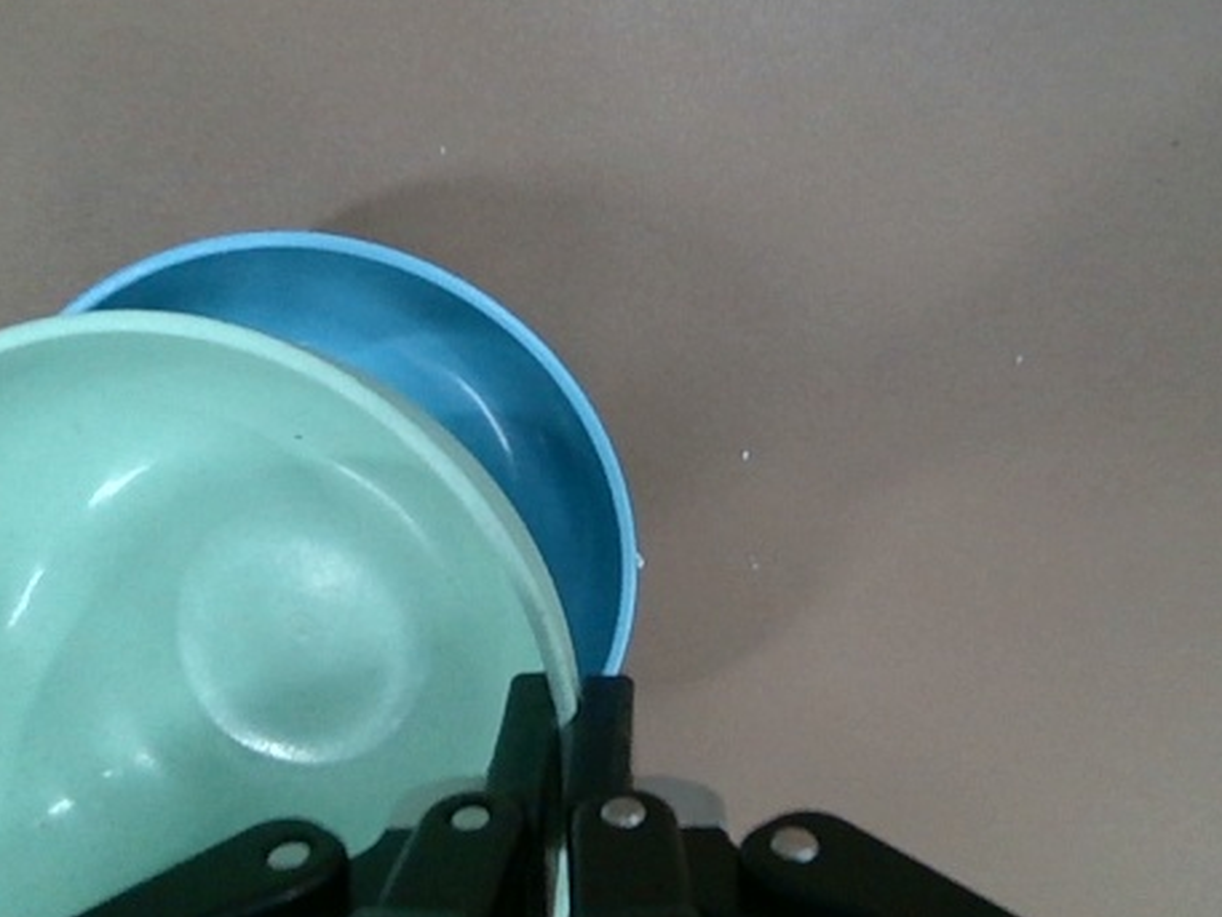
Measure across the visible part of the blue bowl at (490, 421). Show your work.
Actual span ≈ 11.0 cm
Edges: (190, 243), (639, 558)
Span in pixels = √((639 - 190)² + (558 - 243)²) = 548 px
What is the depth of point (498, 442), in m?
0.234
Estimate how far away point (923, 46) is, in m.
0.236
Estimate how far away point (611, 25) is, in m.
0.233
